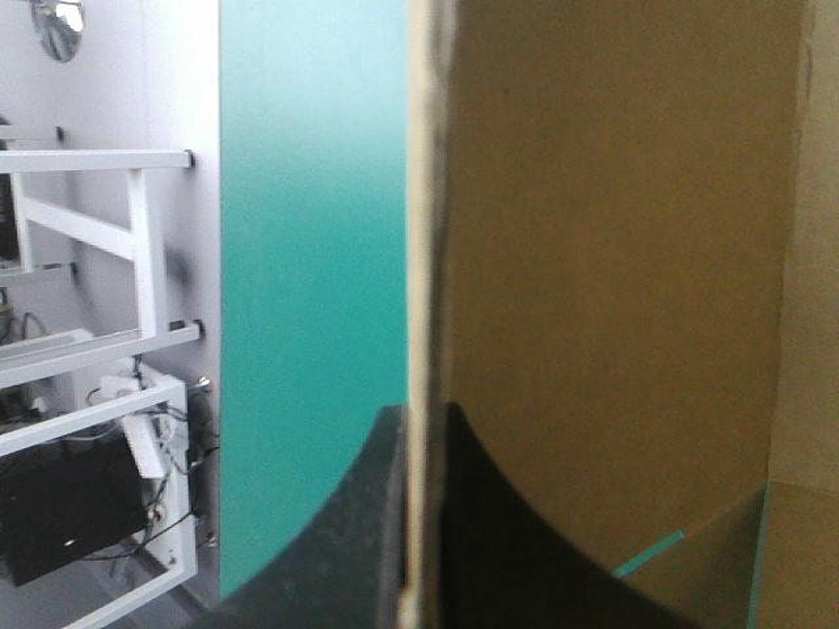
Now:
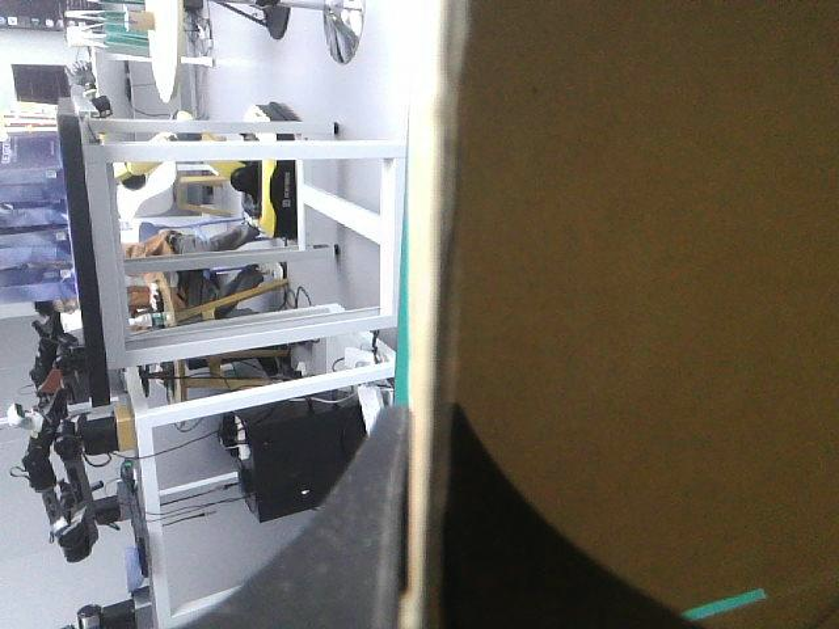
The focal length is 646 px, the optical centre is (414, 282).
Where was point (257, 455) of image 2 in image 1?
[5, 511]
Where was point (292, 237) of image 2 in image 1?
[13, 258]
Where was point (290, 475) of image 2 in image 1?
[49, 526]
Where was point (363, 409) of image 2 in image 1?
[131, 442]
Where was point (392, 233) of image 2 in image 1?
[147, 249]
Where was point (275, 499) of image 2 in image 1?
[35, 557]
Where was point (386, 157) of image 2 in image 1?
[132, 168]
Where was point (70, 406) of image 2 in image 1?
out of view
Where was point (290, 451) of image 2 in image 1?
[45, 505]
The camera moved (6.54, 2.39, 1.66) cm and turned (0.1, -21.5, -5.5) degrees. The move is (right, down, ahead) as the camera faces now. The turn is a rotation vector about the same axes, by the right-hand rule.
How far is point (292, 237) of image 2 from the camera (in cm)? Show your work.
Match in image 1: (13, 258)
Lens distortion: small
Without the rotation = (13, 258) rotated by (-0.1, 21.5, 5.5) degrees = (299, 240)
Shift in x = 299 - 292 = 7 px, too small to triangulate
Depth by eye: about 389.1 cm
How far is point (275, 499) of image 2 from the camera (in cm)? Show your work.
Match in image 1: (35, 557)
Lens distortion: small
Without the rotation = (35, 557) rotated by (-0.1, 21.5, 5.5) degrees = (292, 500)
Shift in x = 292 - 275 = 17 px
Pixels from centre = 292 - 414 = -122 px
Depth = (focal length * move right - pixels from centre * move ahead) / shift = (646 * 6.54 - (-122) * 1.66) / 17 = (4224.84 - (-202.52)) / 17 = 4427.36 / 17 = 260.4 cm
